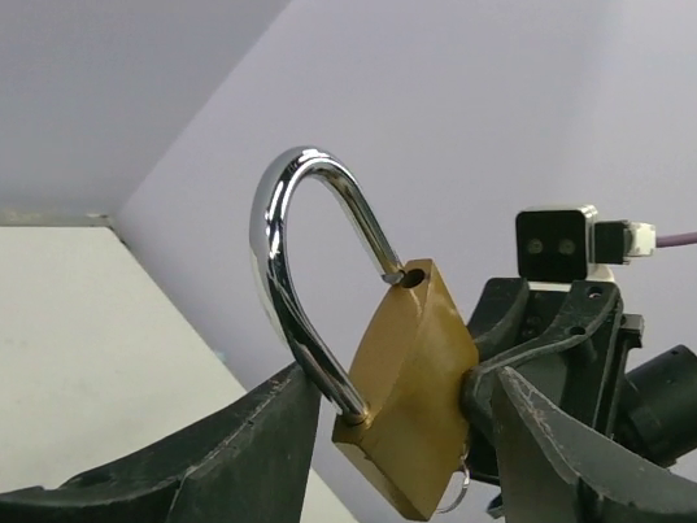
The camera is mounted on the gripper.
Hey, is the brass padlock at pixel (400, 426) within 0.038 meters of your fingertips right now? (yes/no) yes
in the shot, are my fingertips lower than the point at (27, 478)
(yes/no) No.
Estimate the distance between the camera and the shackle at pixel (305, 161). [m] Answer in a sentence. The range from the camera to the shackle at pixel (305, 161) is 0.130 meters.
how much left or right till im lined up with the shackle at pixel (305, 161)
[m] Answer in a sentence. The arm's lateral step to align the jaws with the shackle at pixel (305, 161) is 0.022 meters to the left.
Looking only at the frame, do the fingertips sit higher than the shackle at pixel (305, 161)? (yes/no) No.
